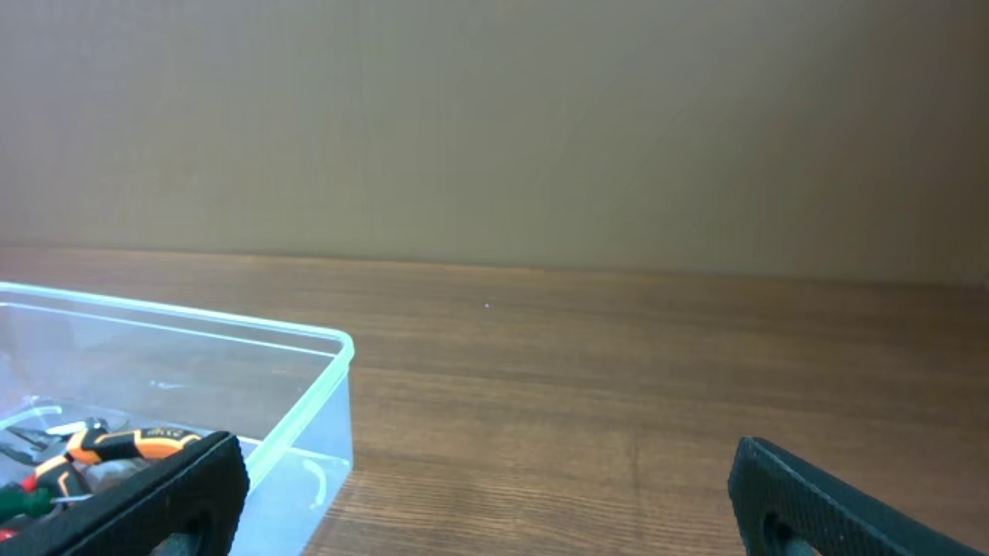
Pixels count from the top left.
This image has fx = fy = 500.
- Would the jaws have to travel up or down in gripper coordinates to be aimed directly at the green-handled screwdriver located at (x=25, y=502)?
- Down
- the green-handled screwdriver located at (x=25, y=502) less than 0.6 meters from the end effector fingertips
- Yes
